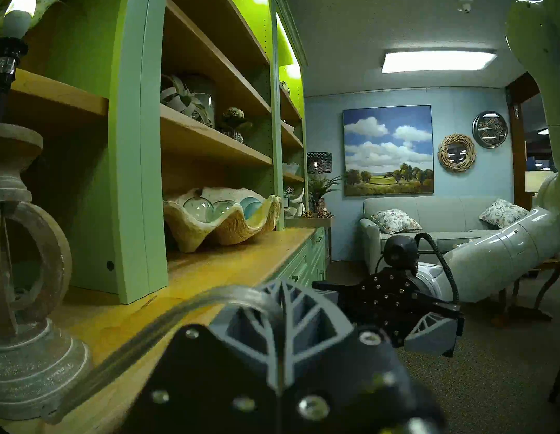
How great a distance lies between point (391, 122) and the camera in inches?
131.73

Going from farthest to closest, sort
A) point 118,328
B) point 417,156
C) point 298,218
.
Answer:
point 417,156
point 298,218
point 118,328

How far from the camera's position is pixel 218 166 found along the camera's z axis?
1211mm

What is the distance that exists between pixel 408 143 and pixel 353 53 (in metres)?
1.456

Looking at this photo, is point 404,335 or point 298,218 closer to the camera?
point 404,335

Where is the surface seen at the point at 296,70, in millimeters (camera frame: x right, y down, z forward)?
(139, -1250, 2059)

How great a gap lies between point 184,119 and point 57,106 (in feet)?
0.982

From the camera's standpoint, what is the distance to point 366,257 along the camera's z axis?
3.004 metres

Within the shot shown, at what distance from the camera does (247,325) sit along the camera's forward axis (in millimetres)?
86

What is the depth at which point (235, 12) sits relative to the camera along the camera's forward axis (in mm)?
829

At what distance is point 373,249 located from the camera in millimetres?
2709

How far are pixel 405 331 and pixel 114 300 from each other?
1.360 ft

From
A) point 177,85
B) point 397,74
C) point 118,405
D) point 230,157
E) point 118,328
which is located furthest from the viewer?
point 397,74

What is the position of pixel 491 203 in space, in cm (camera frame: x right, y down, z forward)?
(280.0, -18.3, 299.5)

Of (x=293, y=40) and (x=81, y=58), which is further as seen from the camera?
(x=293, y=40)

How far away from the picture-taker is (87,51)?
1.189 ft

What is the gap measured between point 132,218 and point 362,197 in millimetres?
3411

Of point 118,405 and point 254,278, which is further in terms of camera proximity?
point 254,278

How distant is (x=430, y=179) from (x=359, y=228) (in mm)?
1180

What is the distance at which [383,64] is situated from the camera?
2.627 meters

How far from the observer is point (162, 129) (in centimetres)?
56.2

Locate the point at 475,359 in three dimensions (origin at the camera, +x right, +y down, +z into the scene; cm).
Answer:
(106.3, 77.6, 116.5)

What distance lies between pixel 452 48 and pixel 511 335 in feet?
8.903
